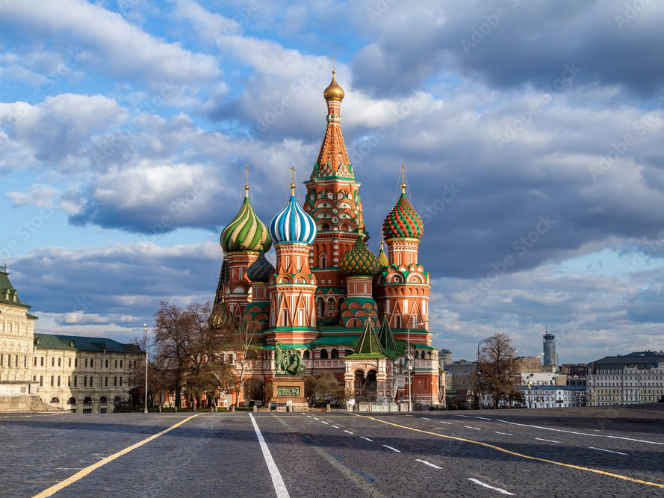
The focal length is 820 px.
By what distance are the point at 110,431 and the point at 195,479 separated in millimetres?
14352

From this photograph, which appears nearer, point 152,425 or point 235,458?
point 235,458

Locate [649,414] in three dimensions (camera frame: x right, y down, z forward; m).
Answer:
(16.83, 8.76, 43.49)

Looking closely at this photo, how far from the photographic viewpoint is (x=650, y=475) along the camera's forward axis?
14.1 m

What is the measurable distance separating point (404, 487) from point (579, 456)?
275 inches

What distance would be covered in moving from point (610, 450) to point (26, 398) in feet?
168

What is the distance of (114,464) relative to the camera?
49.8 ft

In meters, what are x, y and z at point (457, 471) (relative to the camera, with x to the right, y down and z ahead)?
(2.24, 3.97, 14.64)

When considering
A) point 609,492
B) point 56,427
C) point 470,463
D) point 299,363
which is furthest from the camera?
point 299,363

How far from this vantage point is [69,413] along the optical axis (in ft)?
164

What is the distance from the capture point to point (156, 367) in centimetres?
7394

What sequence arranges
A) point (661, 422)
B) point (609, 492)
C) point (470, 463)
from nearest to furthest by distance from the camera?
point (609, 492) → point (470, 463) → point (661, 422)

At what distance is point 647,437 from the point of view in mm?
24463

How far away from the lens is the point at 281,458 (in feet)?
55.1

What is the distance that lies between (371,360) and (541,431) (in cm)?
5025

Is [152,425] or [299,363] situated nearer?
[152,425]

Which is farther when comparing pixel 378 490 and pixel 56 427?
pixel 56 427

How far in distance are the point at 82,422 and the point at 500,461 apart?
21.1m

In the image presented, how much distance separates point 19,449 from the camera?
18.4m

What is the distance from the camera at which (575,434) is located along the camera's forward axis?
84.9ft

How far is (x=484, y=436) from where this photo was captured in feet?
81.0

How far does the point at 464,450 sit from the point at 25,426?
55.0 feet

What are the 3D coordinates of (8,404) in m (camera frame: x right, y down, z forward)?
(-21.75, 10.46, 55.20)
